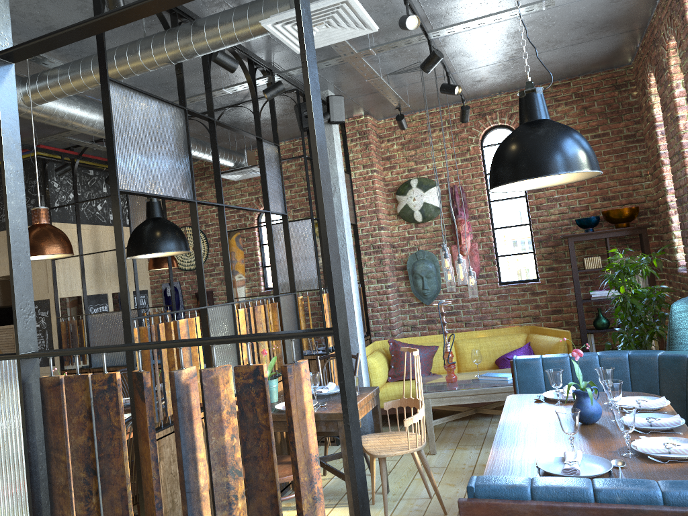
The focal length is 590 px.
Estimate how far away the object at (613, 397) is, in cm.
289.0
